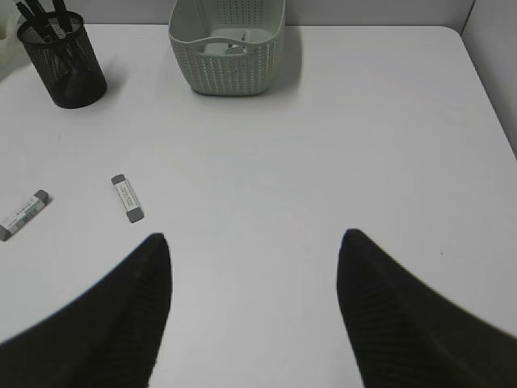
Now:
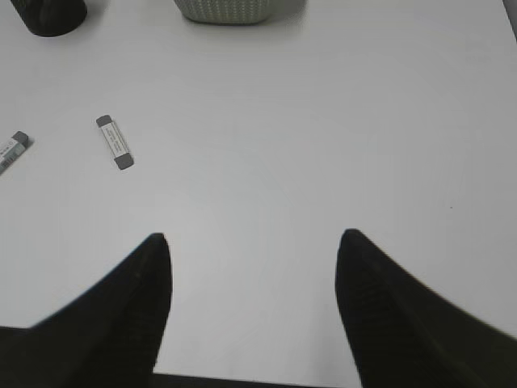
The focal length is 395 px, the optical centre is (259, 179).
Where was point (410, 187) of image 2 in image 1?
[401, 235]
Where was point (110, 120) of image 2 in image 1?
[123, 179]
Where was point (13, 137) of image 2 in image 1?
[35, 194]
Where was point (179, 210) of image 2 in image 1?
[185, 259]
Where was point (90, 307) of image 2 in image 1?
on the gripper
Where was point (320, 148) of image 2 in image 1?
[316, 200]
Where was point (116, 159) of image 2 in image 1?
[128, 213]
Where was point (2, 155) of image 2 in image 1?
[23, 211]
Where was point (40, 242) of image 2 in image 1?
[54, 291]
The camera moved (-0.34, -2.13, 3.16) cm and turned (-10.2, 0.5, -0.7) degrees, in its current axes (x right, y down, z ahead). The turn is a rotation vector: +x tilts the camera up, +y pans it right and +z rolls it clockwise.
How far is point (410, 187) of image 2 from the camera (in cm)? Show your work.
In image 1: (401, 235)
Lens distortion: small
Without the rotation = (401, 235) rotated by (10.2, -0.5, 0.7) degrees = (396, 166)
Shift in y = 166 − 187 = -21 px
Pixels from centre = 166 − 179 = -13 px
Depth = (focal length × move down − pixels from centre × move ahead) ÷ shift = (395 × (-2.13) − (-13) × 3.16) ÷ (-21) = (-841.35 − (-41.08)) ÷ (-21) = -800.27 ÷ (-21) = 38.1 cm
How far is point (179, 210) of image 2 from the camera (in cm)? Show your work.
In image 1: (185, 259)
Lens distortion: small
Without the rotation = (185, 259) rotated by (10.2, -0.5, 0.7) degrees = (182, 187)
Shift in y = 187 − 210 = -23 px
Pixels from centre = 187 − 179 = 8 px
Depth = (focal length × move down − pixels from centre × move ahead) ÷ shift = (395 × (-2.13) − 8 × 3.16) ÷ (-23) = (-841.35 − 25.28) ÷ (-23) = -866.63 ÷ (-23) = 37.7 cm
